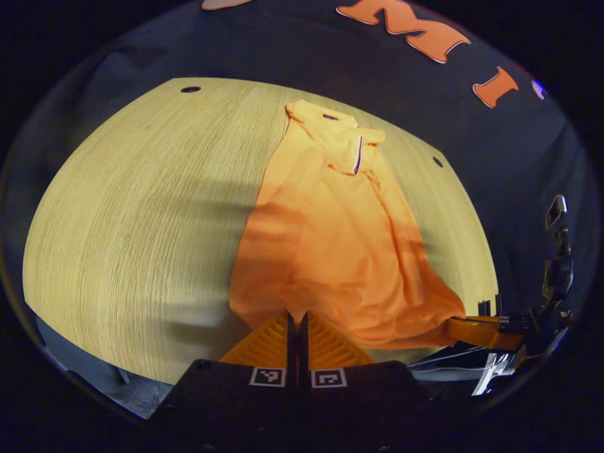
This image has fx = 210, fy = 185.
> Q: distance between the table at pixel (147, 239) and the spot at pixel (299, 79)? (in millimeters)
My estimate is 645 millimeters.
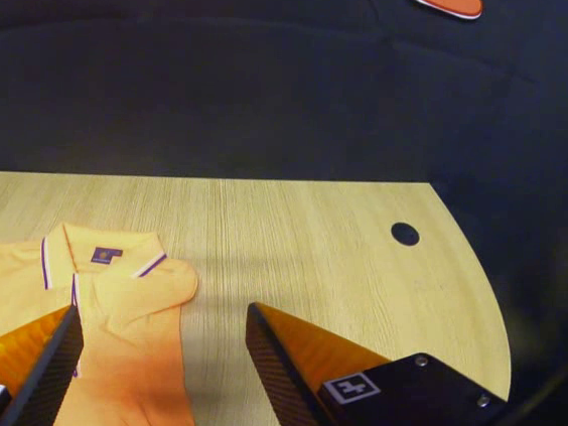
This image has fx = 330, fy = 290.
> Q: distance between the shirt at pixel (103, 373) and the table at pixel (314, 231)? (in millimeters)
My estimate is 349 millimeters.
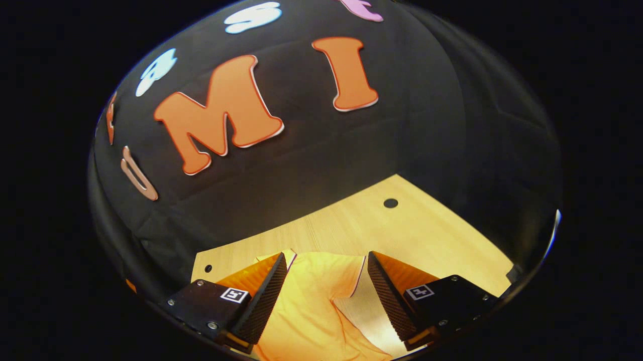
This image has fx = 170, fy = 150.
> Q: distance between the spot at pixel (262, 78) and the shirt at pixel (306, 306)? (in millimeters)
My estimate is 674 millimeters.
